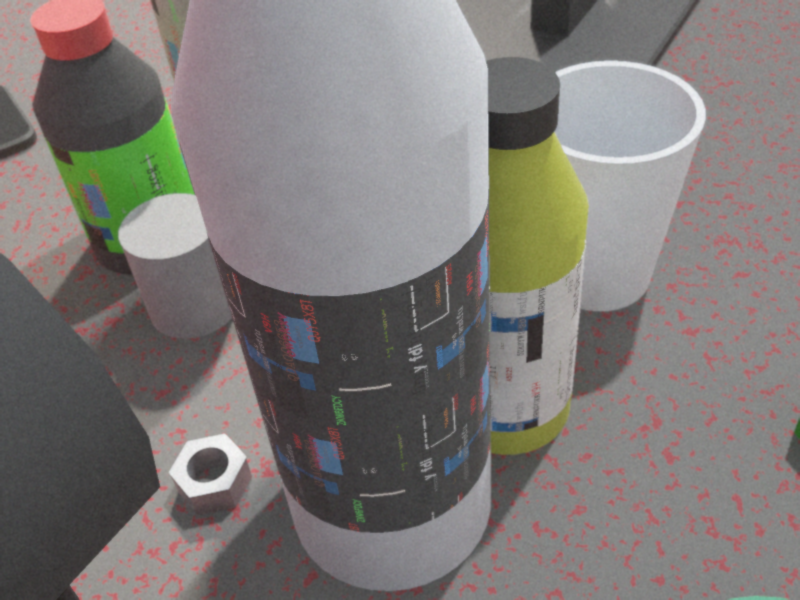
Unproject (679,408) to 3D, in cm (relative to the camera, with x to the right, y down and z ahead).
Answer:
(11.3, 4.4, 37.3)

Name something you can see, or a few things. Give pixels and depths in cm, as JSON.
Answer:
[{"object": "cylinder", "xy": [175, 266], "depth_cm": 39.0}, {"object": "nut", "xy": [206, 459], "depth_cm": 36.6}]

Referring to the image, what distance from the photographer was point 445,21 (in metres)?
0.200

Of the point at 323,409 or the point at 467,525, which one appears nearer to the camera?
the point at 323,409

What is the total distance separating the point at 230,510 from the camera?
356 mm

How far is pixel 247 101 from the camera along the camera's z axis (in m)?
0.192

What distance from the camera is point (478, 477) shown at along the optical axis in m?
0.309

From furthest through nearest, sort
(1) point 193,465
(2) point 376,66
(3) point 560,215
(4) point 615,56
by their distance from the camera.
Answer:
(4) point 615,56
(1) point 193,465
(3) point 560,215
(2) point 376,66

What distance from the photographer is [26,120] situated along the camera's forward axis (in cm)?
54.2

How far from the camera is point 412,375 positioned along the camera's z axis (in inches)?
9.72

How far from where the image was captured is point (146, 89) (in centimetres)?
40.3

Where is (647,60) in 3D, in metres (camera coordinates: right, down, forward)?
(0.143, -0.139, 0.534)

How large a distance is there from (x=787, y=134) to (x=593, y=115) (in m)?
0.152

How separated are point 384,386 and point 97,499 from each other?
0.399ft

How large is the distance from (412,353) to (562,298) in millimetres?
87

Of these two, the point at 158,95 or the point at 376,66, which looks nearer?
the point at 376,66

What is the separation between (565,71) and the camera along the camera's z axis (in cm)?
38.7

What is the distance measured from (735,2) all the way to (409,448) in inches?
17.76
